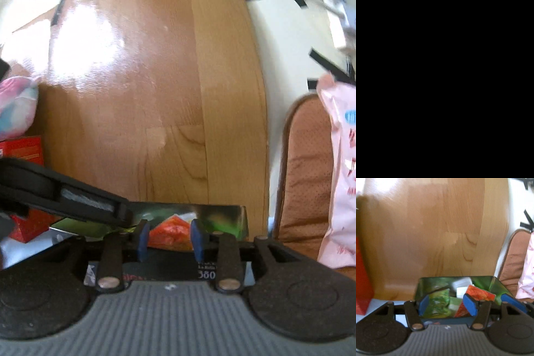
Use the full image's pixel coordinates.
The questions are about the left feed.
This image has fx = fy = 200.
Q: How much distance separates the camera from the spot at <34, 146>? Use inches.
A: About 12 inches from the camera.
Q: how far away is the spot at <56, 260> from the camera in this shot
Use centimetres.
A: The camera is 7 centimetres from the spot at <56, 260>.
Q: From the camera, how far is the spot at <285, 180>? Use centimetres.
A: It's about 28 centimetres away.
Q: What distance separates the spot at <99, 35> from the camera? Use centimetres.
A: It's 30 centimetres away.
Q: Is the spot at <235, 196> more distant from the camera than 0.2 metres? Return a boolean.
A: true
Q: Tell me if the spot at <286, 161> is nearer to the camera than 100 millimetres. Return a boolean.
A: false
